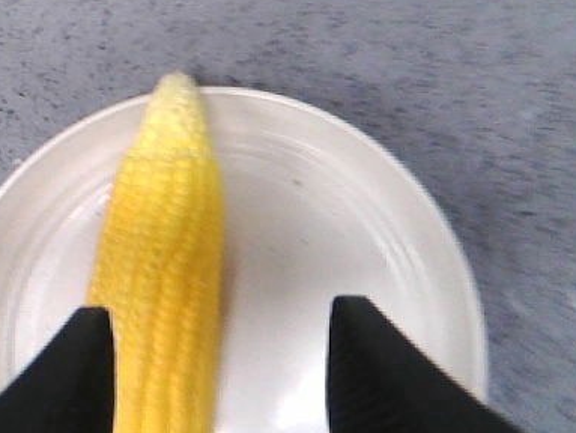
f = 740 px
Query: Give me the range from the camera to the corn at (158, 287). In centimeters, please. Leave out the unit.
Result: 23.9
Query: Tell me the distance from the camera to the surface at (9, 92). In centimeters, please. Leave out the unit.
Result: 29.3
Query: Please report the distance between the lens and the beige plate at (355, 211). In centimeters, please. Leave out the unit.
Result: 28.3
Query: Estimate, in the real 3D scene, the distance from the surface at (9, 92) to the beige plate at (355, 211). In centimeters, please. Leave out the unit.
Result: 14.8
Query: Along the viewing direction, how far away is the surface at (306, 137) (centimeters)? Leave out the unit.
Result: 27.6
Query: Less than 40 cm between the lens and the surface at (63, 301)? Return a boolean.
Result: True
